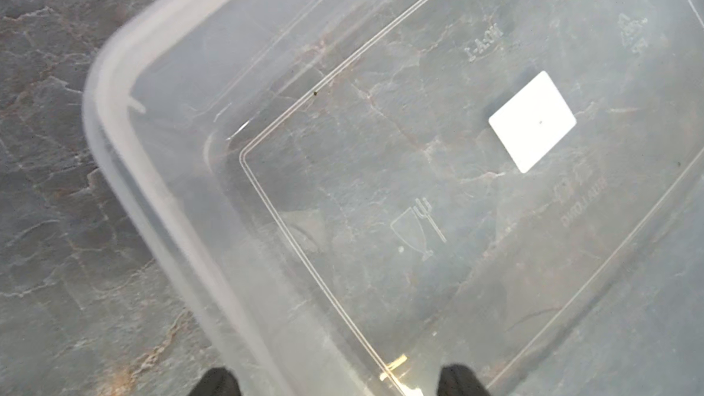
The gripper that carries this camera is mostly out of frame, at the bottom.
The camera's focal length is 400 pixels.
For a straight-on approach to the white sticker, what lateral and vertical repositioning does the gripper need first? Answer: right: 101 mm, then up: 17 mm
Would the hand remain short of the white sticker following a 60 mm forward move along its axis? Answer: yes
